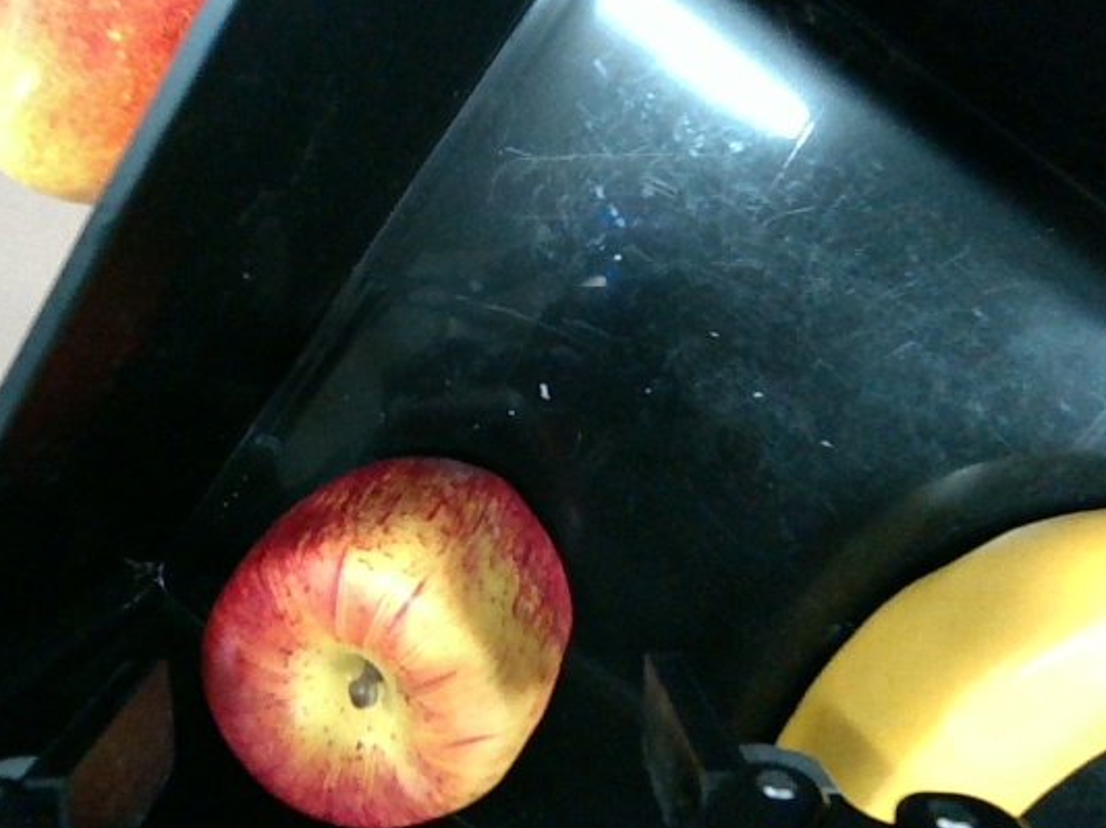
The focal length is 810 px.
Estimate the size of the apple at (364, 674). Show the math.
Physical size ≈ 7.5 cm
Opposite edges: (258, 781), (528, 511)
Size in pixels = √((528 - 258)² + (781 - 511)²) = 382 px
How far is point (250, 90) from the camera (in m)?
0.104
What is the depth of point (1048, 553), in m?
0.164
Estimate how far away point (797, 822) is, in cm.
9.7
